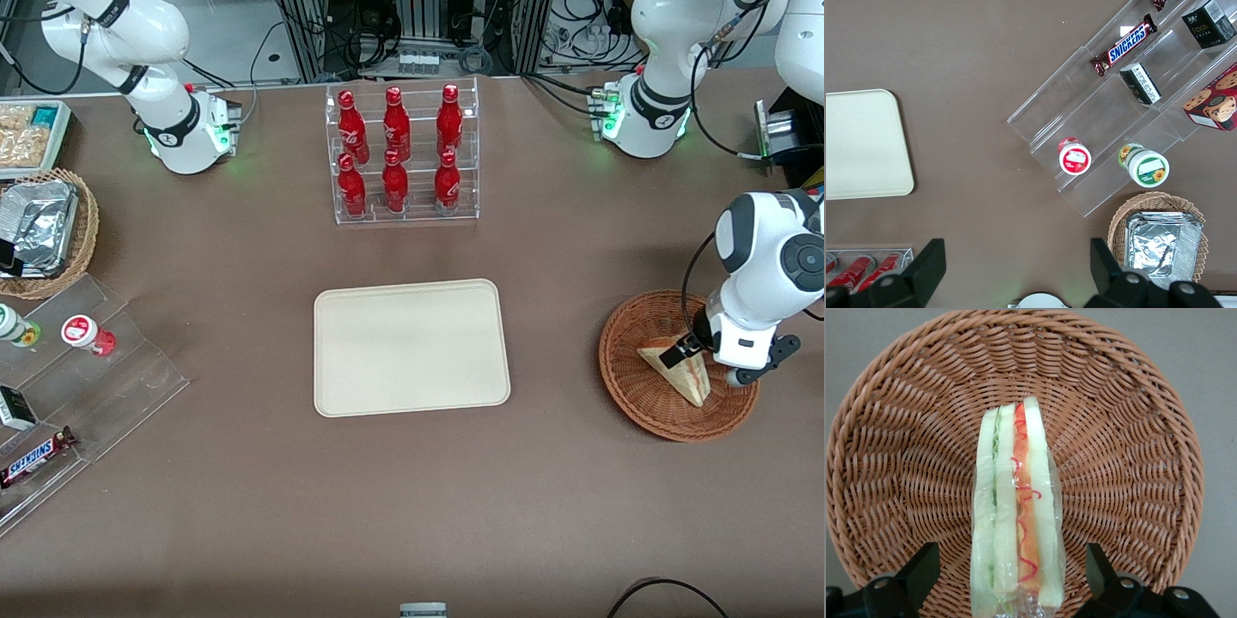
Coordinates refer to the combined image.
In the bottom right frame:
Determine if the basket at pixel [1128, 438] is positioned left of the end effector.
No
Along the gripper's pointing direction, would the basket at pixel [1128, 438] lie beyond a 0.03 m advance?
Yes
